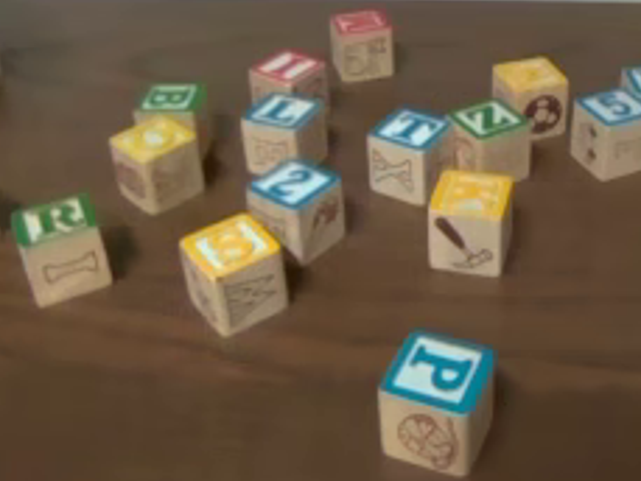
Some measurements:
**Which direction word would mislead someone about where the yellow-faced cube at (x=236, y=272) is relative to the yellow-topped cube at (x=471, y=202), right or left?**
right

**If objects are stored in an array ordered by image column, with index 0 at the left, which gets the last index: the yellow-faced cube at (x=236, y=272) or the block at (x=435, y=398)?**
the block

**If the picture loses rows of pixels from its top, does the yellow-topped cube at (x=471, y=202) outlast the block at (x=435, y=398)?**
no

